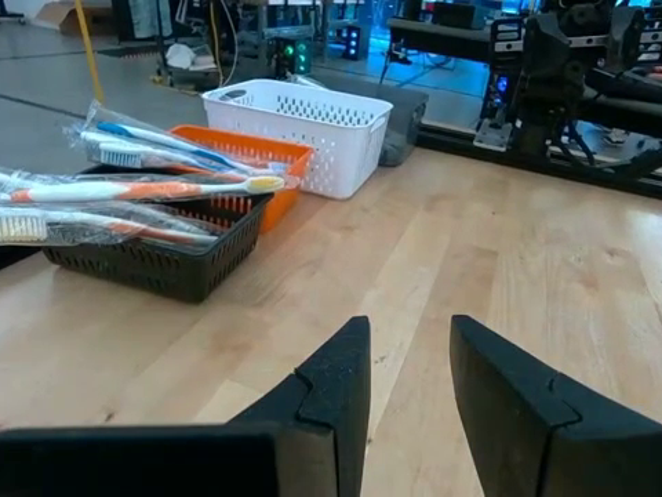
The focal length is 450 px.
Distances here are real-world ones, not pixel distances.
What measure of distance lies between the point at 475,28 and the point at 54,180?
103.2 cm

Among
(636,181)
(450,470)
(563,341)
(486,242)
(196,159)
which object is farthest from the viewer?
(636,181)

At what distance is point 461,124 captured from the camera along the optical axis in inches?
30.32

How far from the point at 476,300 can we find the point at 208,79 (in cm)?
472.1

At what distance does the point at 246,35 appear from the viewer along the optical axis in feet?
15.36

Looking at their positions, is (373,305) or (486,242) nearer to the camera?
(373,305)

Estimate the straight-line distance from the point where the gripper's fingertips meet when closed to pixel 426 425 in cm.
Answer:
16.6

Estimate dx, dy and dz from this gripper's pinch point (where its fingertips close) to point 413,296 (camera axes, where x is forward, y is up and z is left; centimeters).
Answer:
(24.8, -1.8, -4.8)

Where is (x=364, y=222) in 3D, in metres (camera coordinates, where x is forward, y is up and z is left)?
(0.461, 0.026, -0.036)

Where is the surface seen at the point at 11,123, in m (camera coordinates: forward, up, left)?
(3.129, 0.829, 2.114)

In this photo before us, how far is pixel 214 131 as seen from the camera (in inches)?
19.35

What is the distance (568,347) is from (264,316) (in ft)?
0.73

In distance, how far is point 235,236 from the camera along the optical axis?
0.34 meters

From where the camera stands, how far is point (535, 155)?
0.65 m

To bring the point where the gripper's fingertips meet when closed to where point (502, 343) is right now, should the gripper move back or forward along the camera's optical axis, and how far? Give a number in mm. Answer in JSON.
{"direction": "back", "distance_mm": 23}

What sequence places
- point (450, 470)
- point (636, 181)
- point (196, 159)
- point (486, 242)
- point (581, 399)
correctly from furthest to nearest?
point (636, 181), point (486, 242), point (196, 159), point (450, 470), point (581, 399)

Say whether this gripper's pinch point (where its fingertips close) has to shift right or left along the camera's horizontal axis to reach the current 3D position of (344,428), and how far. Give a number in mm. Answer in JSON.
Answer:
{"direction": "left", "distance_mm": 17}

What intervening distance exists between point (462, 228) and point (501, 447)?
0.41 m

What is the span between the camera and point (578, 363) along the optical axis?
299 millimetres

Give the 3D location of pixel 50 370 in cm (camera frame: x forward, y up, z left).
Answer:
(26.8, -7.0, 16.1)

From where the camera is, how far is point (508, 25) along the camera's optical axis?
1.541 feet

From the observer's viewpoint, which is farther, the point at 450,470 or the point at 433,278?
the point at 433,278

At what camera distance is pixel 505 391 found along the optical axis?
70mm

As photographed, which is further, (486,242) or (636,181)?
(636,181)

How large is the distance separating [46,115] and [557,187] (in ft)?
12.16

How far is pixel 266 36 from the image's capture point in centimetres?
475.0

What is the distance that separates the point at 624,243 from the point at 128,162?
0.50m
